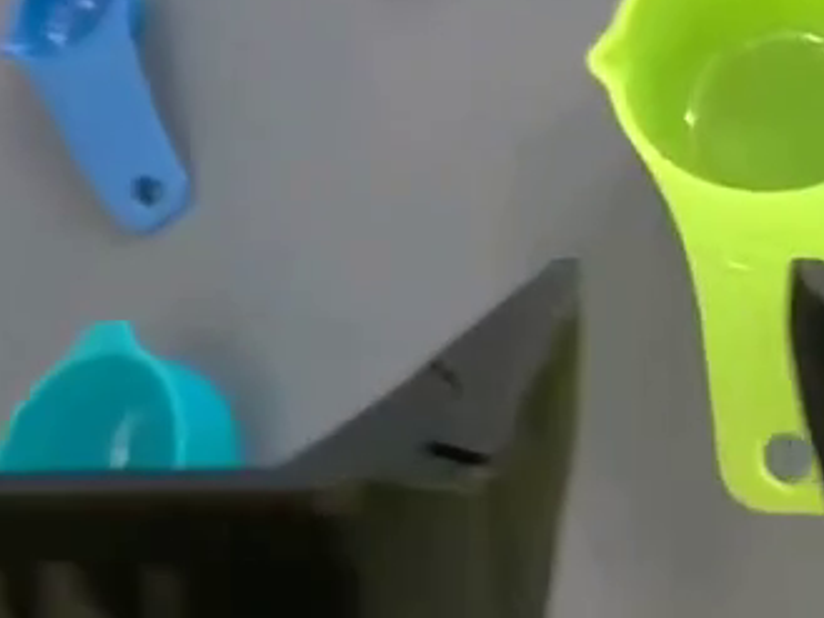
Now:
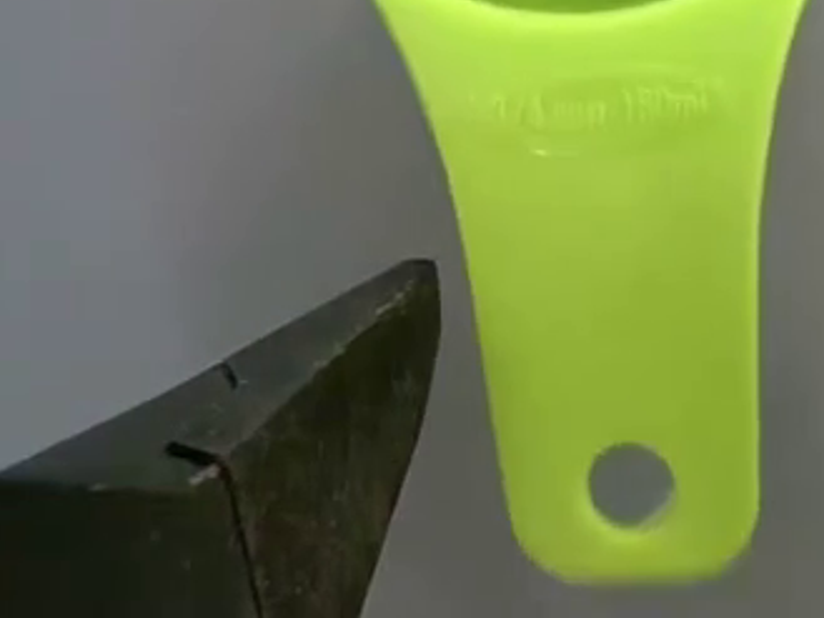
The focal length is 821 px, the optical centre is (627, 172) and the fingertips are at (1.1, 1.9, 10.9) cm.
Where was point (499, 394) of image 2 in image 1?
[719, 399]
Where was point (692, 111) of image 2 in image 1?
out of view
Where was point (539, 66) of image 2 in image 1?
[744, 221]
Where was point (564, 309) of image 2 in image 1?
[754, 356]
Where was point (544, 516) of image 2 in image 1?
[740, 472]
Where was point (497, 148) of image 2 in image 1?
[719, 266]
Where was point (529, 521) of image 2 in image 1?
[734, 480]
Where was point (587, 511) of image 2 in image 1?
[763, 472]
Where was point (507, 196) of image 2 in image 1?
[723, 292]
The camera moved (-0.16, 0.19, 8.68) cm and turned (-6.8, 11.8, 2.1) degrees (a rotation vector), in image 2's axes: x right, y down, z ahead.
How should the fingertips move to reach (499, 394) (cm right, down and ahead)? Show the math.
In image 1: (719, 399)
Lens distortion: small
With the camera's turn undone = (719, 399) rotated by (6.8, -11.8, -2.1) degrees = (555, 296)
Disparity in y = 296 - 394 = -98 px
Pixels from centre = 296 - 172 = 124 px
Depth = (focal length * move down - pixels from centre * move ahead) / disparity = (821 * 0.19 - 124 * 8.68) / (-98) = (155.99 - 1076.32) / (-98) = -920.33 / (-98) = 9.4 cm
Right of the camera = (x - centre x) * depth / focal length = (499 - 627) * 9.4 / 821 = -1.5 cm
Down from the camera = (y - centre y) * depth / focal length = (394 - 172) * 9.4 / 821 = 2.5 cm
Offset = (right, down, depth) - fingertips = (-1.5, 2.5, 9.4) - (1.1, 1.9, 10.9) = (-2.6, 0.6, -1.5) cm
Between the fingers? maybe
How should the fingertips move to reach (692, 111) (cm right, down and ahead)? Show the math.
In image 1: out of view, so can't triangulate
Depth by eye ≈ 10.2 cm
Right of the camera = (x - centre x) * depth / focal length = (692 - 627) * 10.2 / 821 = 0.8 cm
Down from the camera = (y - centre y) * depth / focal length = (111 - 172) * 10.2 / 821 = -0.8 cm
Offset = (right, down, depth) - fingertips = (0.8, -0.8, 10.2) - (1.1, 1.9, 10.9) = (-0.3, -2.7, -0.7) cm
Between the fingers? no
